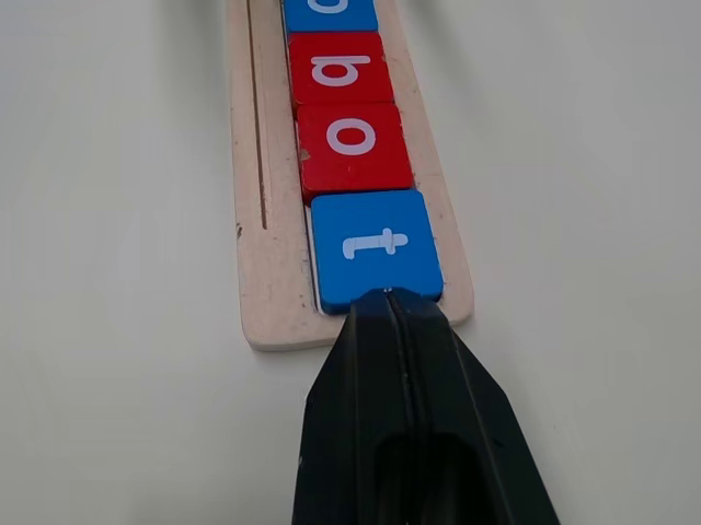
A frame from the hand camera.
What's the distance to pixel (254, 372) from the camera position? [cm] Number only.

10.2

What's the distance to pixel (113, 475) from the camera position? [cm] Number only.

9.1

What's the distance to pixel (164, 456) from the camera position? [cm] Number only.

9.4

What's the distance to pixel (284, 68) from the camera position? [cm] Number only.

13.2

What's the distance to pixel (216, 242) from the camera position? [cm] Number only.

11.5

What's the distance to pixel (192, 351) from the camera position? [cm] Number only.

10.3

